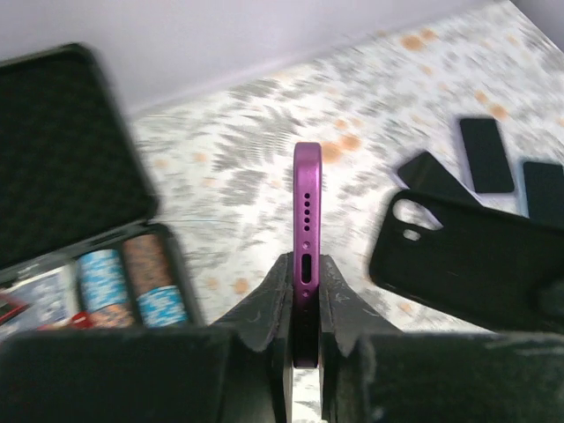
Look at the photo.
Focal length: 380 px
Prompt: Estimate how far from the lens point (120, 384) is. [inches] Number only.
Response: 1.3

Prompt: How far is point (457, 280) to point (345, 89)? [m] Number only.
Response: 0.466

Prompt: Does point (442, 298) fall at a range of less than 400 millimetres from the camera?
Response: Yep.

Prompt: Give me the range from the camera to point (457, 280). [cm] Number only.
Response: 24.0

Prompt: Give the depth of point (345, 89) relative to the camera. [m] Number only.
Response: 0.632

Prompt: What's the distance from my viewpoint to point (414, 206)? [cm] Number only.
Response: 27.8

